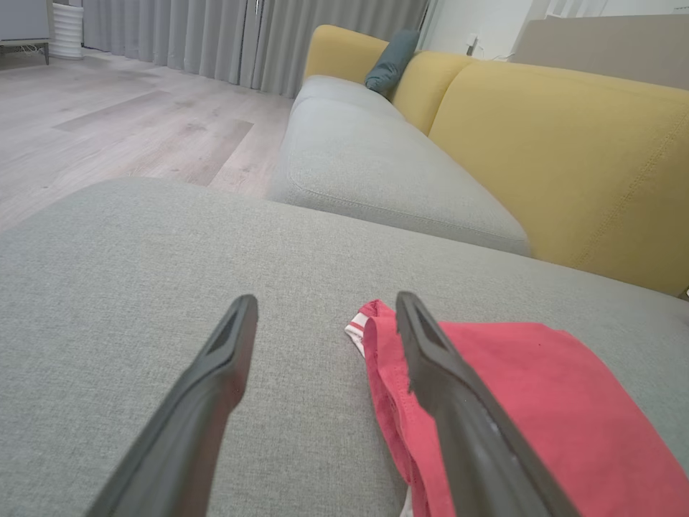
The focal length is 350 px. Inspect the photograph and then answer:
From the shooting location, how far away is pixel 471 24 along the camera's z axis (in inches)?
89.37

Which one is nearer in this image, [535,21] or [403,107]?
[535,21]

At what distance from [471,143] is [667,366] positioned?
101.8 centimetres

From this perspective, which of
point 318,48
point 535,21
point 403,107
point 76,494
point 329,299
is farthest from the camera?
point 318,48

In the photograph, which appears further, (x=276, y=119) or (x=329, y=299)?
(x=276, y=119)

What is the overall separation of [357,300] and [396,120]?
4.445ft

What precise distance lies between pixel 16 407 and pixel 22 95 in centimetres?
228.5

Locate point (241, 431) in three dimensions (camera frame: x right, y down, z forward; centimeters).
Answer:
(-6.0, 10.1, 19.6)

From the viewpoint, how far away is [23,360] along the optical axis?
0.19 meters

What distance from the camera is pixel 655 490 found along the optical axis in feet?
0.67

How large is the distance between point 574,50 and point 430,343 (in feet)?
5.47

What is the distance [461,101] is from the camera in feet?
4.60

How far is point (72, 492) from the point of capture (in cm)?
15.1

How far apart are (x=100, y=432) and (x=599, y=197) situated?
2.746ft

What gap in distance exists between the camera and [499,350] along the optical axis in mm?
250

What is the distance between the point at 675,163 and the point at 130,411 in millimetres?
849

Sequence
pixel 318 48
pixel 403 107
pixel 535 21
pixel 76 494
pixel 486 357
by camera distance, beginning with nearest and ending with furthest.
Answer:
pixel 76 494 < pixel 486 357 < pixel 535 21 < pixel 403 107 < pixel 318 48

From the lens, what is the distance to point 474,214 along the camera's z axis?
749 mm

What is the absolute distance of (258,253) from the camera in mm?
347

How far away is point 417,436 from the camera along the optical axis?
186mm

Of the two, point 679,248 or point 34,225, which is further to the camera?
point 679,248

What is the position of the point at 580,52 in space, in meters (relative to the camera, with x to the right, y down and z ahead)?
(0.836, -0.731, 1.277)

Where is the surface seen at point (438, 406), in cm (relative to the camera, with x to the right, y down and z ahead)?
(2.1, 3.3, 7.8)
